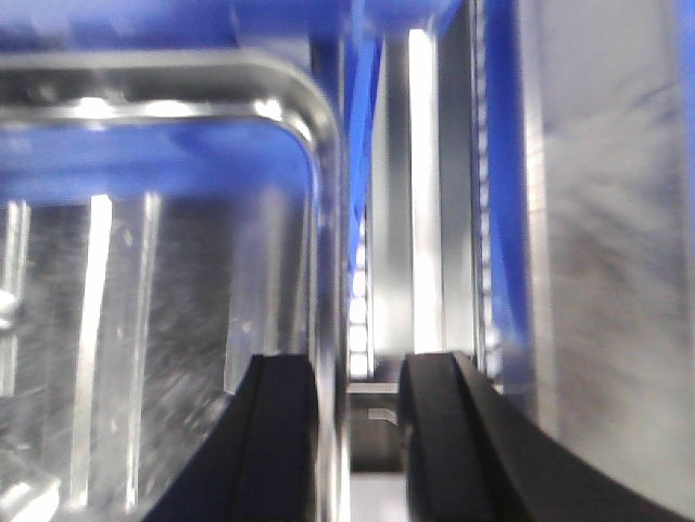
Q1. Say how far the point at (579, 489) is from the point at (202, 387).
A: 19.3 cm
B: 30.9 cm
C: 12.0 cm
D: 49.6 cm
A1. A

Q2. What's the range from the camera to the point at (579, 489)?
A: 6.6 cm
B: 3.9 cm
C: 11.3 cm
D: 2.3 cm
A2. A

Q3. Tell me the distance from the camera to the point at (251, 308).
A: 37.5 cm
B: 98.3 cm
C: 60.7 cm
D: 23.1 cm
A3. D

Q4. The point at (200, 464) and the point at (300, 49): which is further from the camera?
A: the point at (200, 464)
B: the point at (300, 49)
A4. B

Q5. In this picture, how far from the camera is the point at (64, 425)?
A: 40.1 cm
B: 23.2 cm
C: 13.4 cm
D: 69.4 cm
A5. B

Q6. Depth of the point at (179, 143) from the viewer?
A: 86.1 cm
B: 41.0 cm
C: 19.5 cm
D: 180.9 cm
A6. C

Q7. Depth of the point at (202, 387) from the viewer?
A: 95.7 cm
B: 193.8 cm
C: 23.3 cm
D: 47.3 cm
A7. C

